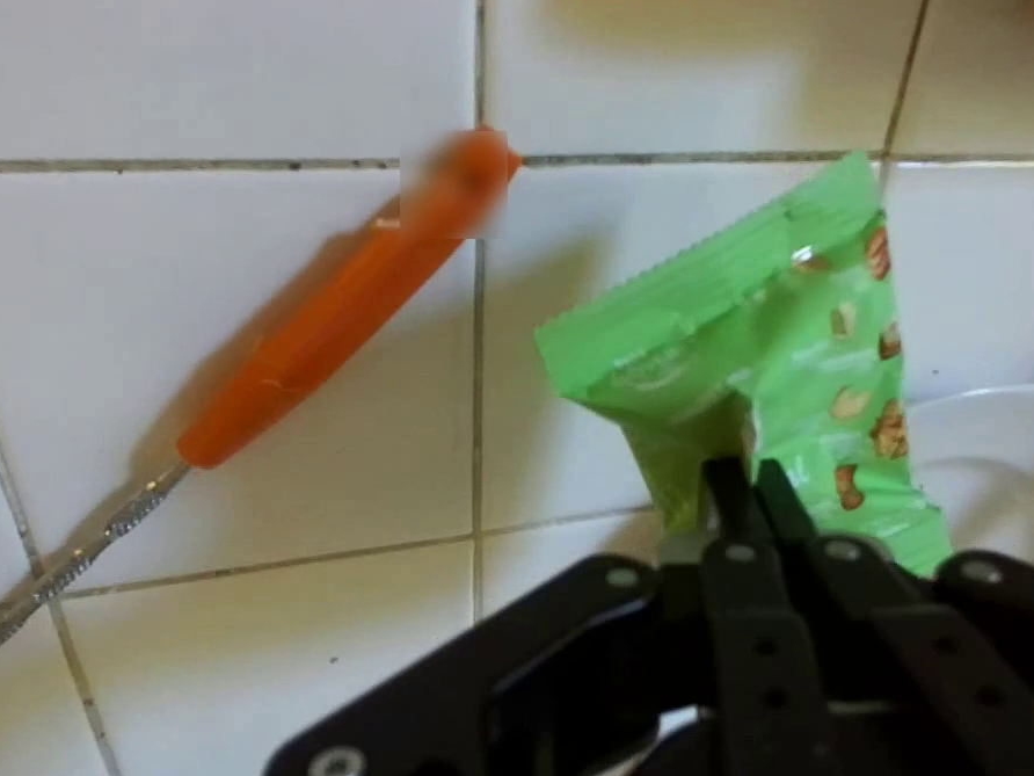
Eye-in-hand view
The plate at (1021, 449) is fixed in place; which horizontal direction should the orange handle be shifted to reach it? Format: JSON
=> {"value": "right"}
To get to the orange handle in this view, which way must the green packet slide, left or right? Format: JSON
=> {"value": "left"}
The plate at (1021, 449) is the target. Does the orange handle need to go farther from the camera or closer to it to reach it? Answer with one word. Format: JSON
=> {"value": "farther"}
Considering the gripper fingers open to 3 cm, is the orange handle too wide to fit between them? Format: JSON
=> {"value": false}
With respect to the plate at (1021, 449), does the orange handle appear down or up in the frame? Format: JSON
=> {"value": "up"}
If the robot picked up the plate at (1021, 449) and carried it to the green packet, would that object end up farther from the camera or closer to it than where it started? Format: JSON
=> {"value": "closer"}
